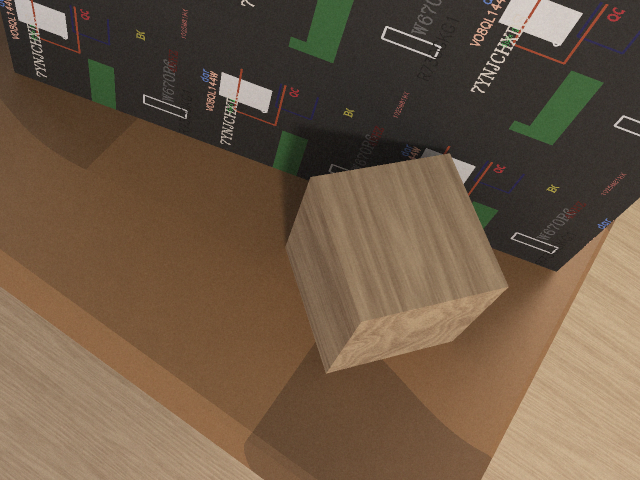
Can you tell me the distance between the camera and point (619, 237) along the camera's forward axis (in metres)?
1.109

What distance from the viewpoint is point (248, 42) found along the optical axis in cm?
19.8

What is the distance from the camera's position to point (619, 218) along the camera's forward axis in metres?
1.125

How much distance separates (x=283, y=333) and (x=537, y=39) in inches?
4.10

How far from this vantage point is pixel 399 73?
19.1 centimetres

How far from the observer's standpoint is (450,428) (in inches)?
8.49

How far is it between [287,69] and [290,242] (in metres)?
0.051

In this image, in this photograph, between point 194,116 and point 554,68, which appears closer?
point 554,68

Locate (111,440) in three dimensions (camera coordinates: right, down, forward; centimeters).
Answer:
(-22.8, 22.0, 84.2)

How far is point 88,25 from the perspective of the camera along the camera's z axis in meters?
0.210

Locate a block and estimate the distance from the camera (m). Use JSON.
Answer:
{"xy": [390, 260], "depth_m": 0.190}

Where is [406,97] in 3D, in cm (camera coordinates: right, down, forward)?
(2.2, -3.7, 19.8)

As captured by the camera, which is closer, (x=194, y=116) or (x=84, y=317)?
(x=84, y=317)

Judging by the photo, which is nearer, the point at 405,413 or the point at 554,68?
the point at 554,68

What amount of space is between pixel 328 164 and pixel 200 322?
0.061 metres

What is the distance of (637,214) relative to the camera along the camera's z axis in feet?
3.723

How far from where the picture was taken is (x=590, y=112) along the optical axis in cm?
18.4
